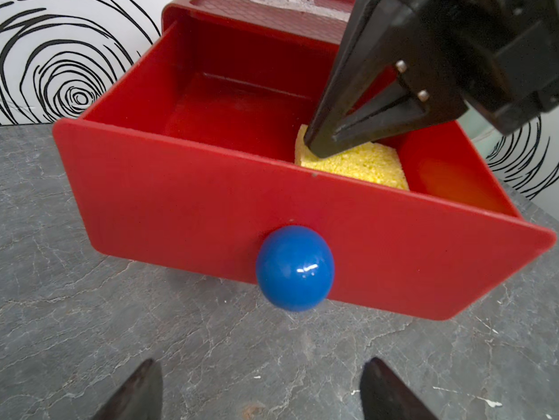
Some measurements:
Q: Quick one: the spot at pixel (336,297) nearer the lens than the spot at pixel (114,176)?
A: No
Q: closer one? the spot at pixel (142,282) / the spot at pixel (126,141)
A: spot at pixel (126,141)
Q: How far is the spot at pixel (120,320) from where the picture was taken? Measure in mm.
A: 263
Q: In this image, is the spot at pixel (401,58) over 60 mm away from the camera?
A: Yes
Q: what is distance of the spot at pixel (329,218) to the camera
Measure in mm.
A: 122
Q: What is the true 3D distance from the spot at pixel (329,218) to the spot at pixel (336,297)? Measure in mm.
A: 51
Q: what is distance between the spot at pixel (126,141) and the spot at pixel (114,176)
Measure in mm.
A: 18
